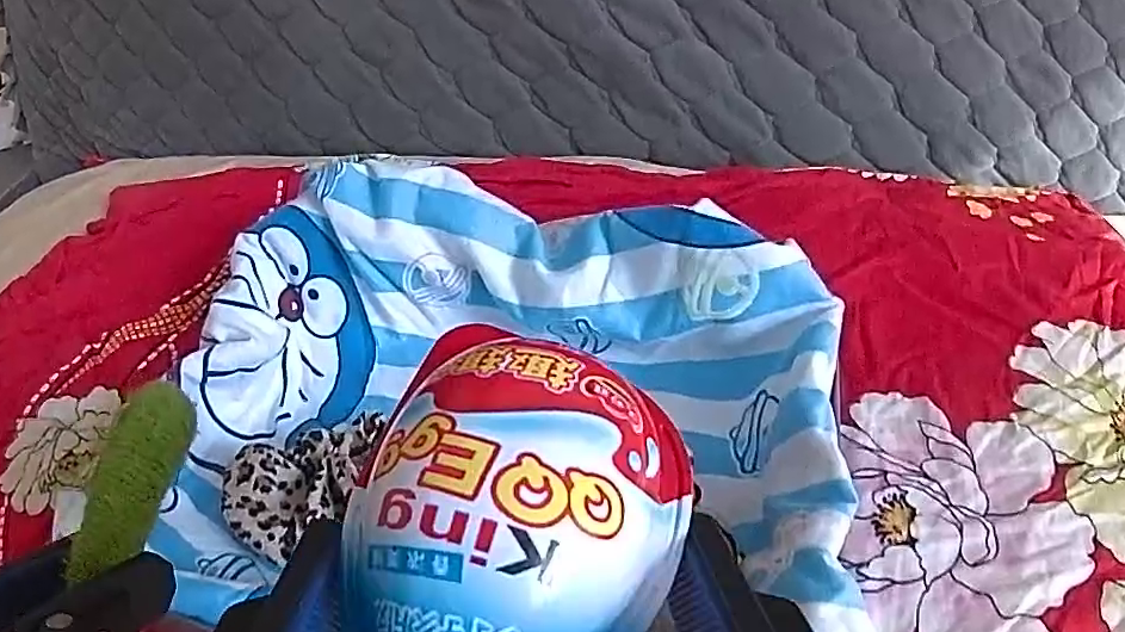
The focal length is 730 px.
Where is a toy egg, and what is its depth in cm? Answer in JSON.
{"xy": [518, 514], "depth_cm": 8.9}
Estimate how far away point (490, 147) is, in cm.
61.7
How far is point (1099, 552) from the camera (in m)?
0.226
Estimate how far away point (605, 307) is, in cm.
35.2
